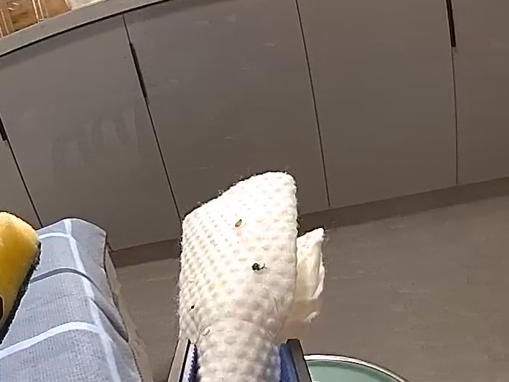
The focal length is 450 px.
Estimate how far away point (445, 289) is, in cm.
99.1
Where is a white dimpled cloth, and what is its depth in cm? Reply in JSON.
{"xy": [250, 278], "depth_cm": 12.2}
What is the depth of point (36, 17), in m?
1.327
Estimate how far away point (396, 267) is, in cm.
110.5
